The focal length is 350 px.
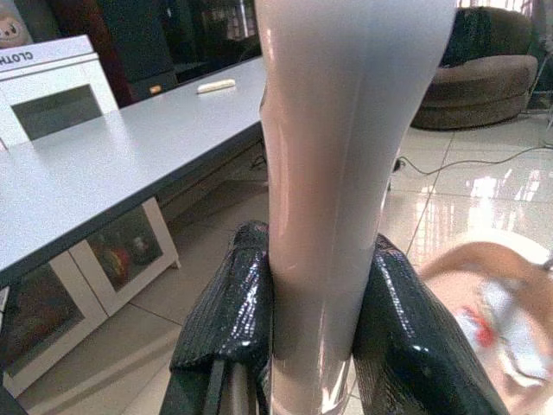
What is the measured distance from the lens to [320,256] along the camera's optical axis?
63mm

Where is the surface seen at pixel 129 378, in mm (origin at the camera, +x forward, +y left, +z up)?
(956, 404, -461)

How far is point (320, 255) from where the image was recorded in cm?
6.3

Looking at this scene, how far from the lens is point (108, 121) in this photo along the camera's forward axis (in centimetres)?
94.3

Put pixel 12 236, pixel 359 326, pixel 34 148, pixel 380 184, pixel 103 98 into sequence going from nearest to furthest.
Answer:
pixel 380 184, pixel 359 326, pixel 12 236, pixel 34 148, pixel 103 98

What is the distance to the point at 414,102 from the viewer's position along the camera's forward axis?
0.208ft

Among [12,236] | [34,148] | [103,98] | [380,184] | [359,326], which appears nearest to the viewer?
[380,184]

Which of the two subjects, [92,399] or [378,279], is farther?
[92,399]

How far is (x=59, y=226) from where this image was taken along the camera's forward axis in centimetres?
41.1

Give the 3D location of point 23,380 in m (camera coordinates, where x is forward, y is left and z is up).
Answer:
(0.974, 0.699, -0.474)

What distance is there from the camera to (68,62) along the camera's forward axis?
38.47 inches

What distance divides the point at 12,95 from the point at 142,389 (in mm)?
829

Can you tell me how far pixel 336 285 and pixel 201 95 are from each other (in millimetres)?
1031

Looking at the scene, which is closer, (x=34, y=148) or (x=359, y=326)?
(x=359, y=326)

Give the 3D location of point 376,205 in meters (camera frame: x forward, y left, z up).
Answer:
(0.061, -0.017, 0.001)

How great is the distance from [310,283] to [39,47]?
1152 millimetres

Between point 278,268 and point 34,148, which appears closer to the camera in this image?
point 278,268

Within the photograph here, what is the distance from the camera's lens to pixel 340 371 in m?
0.086

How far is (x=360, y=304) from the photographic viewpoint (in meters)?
0.077

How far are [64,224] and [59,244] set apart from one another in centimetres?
3.0

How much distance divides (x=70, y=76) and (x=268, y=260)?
45.21 inches

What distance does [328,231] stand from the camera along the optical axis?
2.37 inches

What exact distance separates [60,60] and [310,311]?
1160 millimetres
